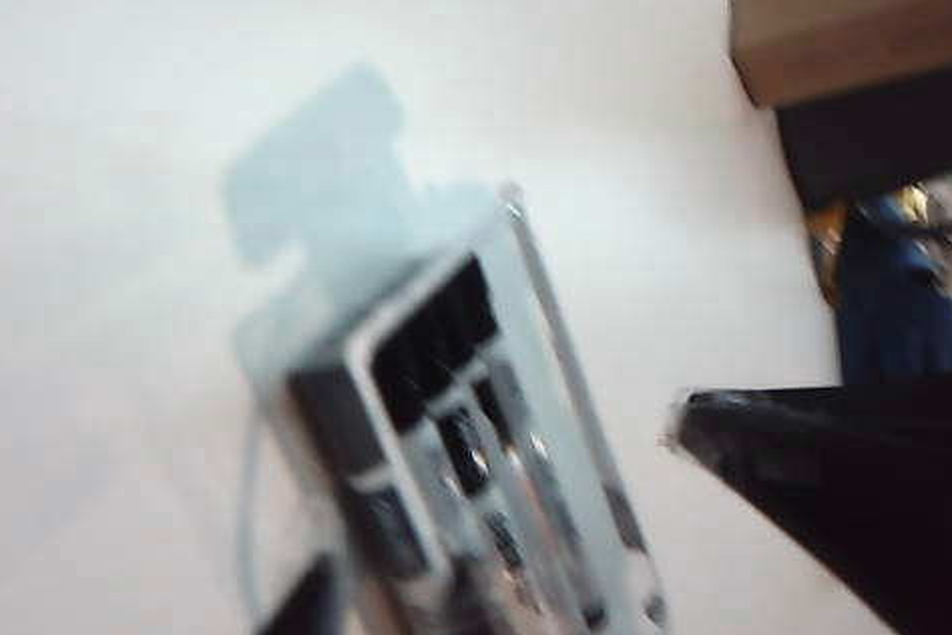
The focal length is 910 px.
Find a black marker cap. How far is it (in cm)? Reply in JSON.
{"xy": [326, 392], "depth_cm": 22.3}
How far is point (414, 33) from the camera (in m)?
0.301
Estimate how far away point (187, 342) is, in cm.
20.2
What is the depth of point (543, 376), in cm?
29.9
